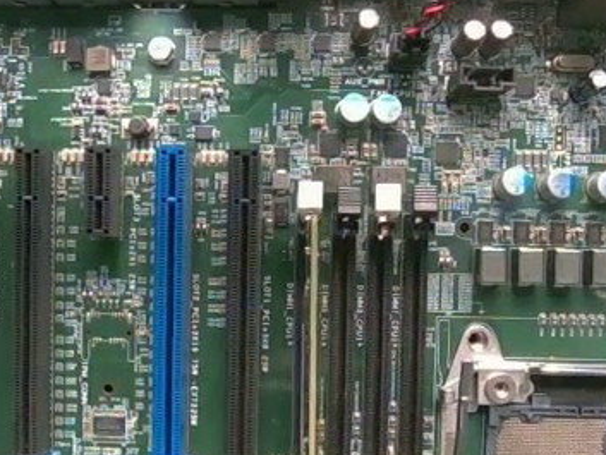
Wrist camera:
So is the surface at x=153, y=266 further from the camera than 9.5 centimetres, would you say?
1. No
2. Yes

2.

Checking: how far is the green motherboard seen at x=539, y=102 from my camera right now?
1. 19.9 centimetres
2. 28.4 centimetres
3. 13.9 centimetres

1.

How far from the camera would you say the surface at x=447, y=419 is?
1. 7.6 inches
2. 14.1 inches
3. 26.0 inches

1.

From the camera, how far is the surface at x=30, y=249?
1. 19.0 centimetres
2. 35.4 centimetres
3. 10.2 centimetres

1.

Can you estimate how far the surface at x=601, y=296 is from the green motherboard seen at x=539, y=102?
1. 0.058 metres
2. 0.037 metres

1.

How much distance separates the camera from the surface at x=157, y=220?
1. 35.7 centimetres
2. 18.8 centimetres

2.

